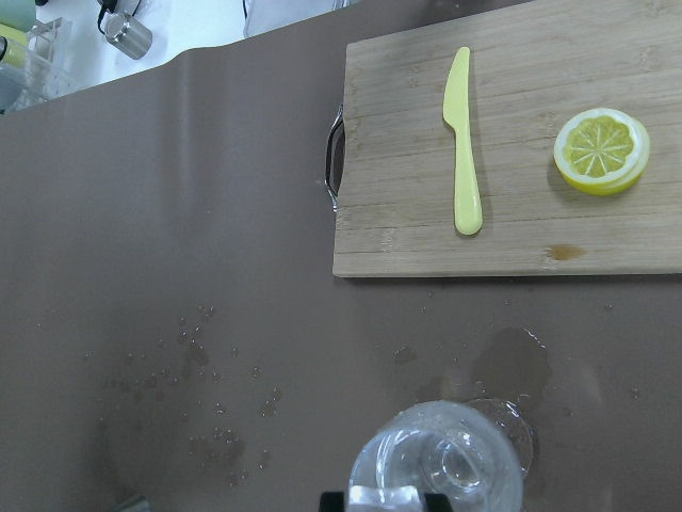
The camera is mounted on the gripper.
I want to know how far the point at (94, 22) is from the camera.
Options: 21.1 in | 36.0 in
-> 36.0 in
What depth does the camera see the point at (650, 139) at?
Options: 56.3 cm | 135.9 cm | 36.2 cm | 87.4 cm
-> 36.2 cm
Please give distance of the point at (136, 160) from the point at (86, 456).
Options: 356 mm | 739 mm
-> 356 mm
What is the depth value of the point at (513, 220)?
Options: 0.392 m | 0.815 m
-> 0.392 m
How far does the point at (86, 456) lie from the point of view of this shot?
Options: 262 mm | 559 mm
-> 559 mm
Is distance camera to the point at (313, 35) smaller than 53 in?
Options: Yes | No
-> Yes
